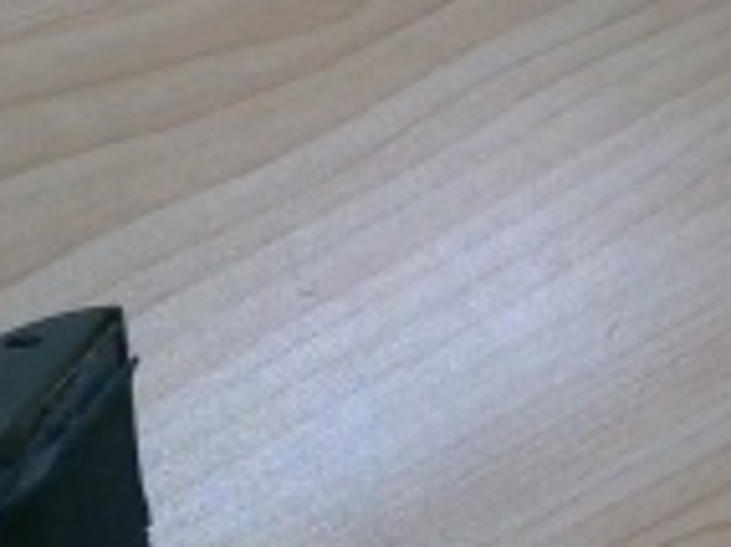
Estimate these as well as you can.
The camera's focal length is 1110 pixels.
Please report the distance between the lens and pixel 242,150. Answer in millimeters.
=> 201 millimeters.
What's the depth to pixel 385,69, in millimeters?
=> The depth is 217 millimeters.
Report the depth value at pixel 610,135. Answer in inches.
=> Close to 8.7 inches.
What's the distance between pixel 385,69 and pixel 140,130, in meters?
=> Around 0.049 meters.
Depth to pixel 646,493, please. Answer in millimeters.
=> Somewhere near 181 millimeters.
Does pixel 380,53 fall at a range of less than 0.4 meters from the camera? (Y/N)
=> Y
